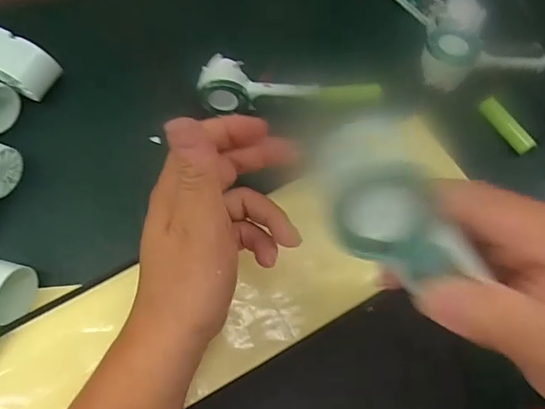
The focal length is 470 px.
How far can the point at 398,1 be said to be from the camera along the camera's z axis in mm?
405

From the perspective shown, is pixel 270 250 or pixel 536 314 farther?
pixel 270 250

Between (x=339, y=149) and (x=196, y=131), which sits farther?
(x=339, y=149)

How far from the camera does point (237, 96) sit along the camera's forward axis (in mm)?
360

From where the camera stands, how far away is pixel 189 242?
22.6 cm

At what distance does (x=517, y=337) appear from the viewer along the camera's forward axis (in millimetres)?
175

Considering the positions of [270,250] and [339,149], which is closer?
[270,250]

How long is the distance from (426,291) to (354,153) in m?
0.195

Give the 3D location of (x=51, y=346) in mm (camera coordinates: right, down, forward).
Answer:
(-144, 93, 306)

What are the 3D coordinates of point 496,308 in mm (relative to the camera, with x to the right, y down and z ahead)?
(83, 39, 175)

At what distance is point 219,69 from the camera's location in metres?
0.355

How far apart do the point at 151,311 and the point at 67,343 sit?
109mm

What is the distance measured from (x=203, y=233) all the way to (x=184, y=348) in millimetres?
61

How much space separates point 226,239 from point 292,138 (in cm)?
15.8

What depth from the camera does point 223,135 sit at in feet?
0.907

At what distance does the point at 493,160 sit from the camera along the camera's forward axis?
1.230 feet

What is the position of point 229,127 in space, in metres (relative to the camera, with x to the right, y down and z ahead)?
(-0.025, -0.045, 0.277)

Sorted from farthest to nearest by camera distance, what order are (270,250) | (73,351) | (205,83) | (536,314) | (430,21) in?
(430,21) > (205,83) > (73,351) > (270,250) > (536,314)

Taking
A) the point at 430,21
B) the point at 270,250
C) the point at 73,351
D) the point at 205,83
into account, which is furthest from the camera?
the point at 430,21

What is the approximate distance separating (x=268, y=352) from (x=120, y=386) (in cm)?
11.4

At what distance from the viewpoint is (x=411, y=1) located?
404mm

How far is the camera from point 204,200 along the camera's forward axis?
0.743 feet

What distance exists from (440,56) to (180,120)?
0.776ft
